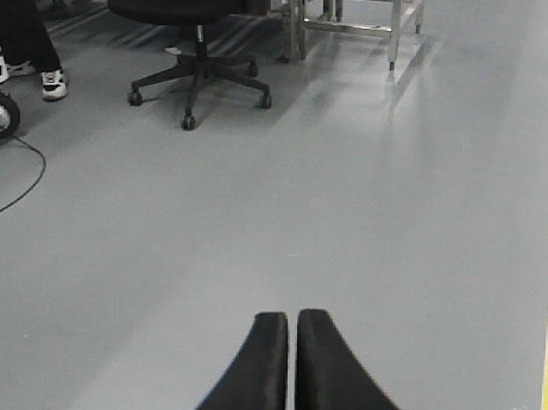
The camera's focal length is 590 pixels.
How far back from point (518, 256) is point (325, 159) along the optical axis? Use a full sentence. -> The depth gap between point (518, 256) and the farther point (325, 159) is 0.50 meters.
How far back from point (407, 377) is point (161, 45) along the optical axis? Use a full sentence. -> The depth gap between point (407, 377) and the farther point (161, 45) is 1.98 meters.
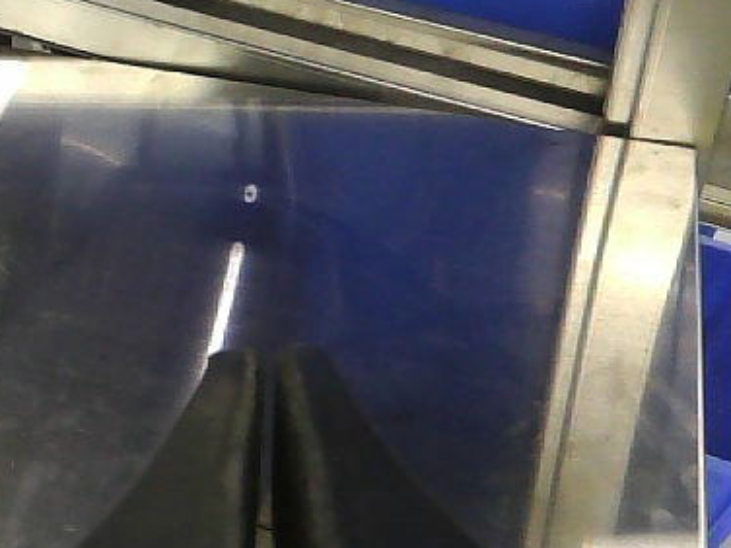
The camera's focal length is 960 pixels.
How far back from point (654, 311) is point (69, 78) along the optical axis? Use a full sentence. -> The depth gap between point (654, 311) and the farther point (69, 78) is 0.16 meters.
